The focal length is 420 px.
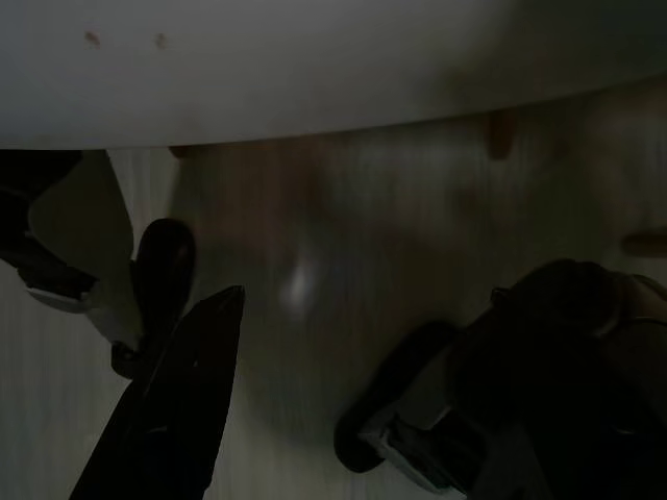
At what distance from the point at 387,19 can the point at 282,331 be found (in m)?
0.515

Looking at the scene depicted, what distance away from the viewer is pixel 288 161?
0.557m

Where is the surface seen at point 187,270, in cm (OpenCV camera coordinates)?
(-19.8, 3.4, 56.9)

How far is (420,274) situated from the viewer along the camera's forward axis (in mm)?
552

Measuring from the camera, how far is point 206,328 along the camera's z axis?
84mm

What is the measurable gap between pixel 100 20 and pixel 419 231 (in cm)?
48.6

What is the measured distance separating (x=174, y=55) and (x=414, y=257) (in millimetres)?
478

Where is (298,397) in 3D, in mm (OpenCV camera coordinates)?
(-48, 208, 576)

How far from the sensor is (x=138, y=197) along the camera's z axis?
1.906ft

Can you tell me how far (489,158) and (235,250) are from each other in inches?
13.90

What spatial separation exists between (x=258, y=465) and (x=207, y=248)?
0.314m

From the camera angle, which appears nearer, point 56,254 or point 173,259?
point 56,254

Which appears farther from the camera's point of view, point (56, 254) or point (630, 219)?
point (630, 219)

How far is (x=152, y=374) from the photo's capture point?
71mm

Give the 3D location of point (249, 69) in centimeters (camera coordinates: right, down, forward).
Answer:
(-2.1, -4.4, 10.6)

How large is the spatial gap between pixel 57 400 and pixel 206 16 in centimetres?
67.8

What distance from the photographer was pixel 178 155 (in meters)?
0.571

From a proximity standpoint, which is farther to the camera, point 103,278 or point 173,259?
point 173,259

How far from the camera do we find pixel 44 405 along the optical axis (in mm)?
597

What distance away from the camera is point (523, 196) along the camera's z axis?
534 mm

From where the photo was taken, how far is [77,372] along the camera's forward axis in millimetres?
595
